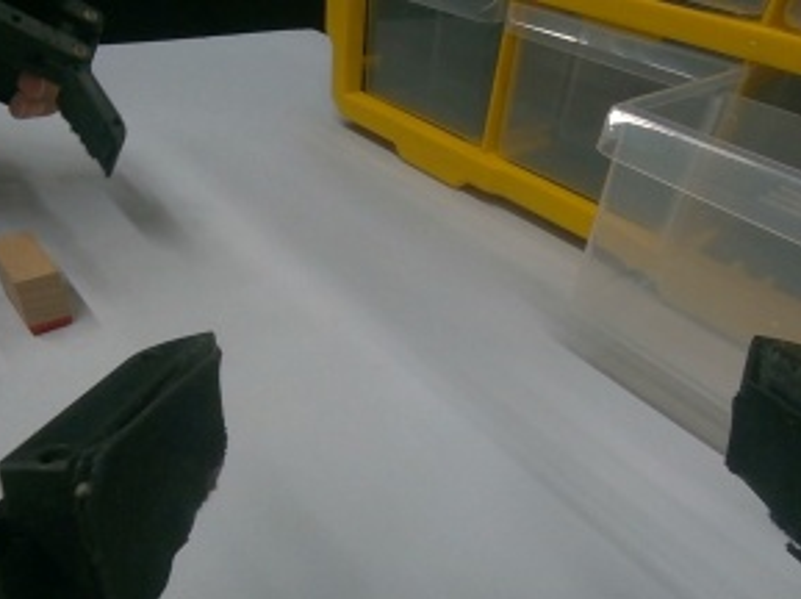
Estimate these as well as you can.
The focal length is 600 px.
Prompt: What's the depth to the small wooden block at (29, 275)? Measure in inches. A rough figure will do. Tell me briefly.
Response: Measured from the camera, the small wooden block at (29, 275) is 8in away.

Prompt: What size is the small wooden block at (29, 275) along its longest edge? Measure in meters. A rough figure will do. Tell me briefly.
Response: The length of the small wooden block at (29, 275) is about 0.04m.

